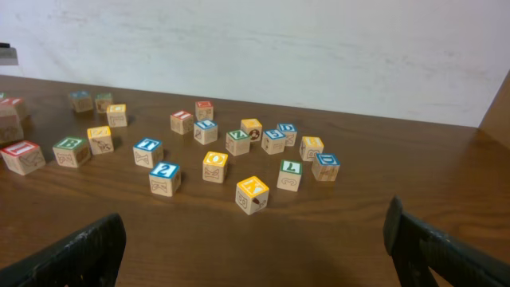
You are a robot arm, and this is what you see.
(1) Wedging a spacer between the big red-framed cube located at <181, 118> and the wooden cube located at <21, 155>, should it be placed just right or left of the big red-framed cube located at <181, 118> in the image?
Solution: Left
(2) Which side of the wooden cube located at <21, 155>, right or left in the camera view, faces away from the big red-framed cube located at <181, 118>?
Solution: Left
